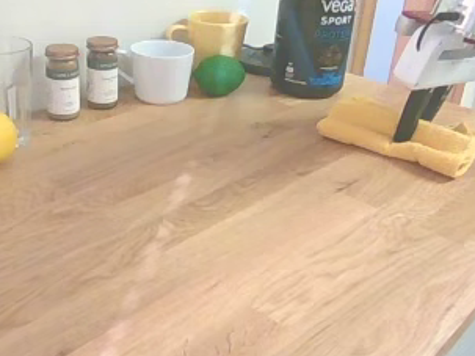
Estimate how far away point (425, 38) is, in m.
0.73
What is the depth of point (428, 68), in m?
0.74
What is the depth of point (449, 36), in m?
0.73
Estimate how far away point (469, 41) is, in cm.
76.5
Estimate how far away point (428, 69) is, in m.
0.74
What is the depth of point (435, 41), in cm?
72.5
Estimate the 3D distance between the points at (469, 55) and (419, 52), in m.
0.11
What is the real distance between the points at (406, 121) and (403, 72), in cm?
11.5
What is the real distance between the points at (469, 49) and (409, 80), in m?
0.12
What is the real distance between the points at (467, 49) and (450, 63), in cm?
4.1
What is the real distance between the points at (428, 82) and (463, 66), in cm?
8.2
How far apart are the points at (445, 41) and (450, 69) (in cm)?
6.6
